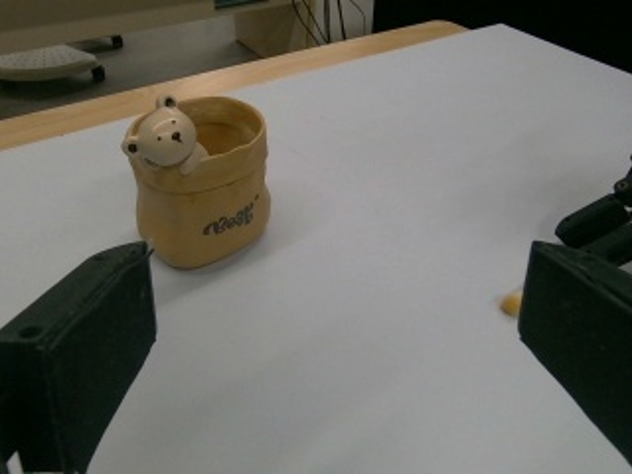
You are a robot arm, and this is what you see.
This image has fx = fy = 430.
Now find how far the tan ceramic cup at (x=204, y=186) is from the spot at pixel (x=299, y=316). A rough figure will do.
0.09 metres

The tan ceramic cup at (x=204, y=186) — depth? A rough figure will do.
0.22 metres

Which one is more distant from the lens: the spot at pixel (x=386, y=403) or the spot at pixel (x=403, y=155)?
the spot at pixel (x=403, y=155)

Calculate the distance from the spot at pixel (x=469, y=354) to the little bear at (x=160, y=139). A rough figure will do.
0.19 metres

The little bear at (x=160, y=139) is how far from the camera? A rough figure will do.
0.19 metres

From this vantage point, how far off is the spot at pixel (x=362, y=301)? A rough figure will do.
0.25 metres

How far off is the spot at pixel (x=469, y=354) from whoever took this picture? A rough figure will do.
0.23 metres

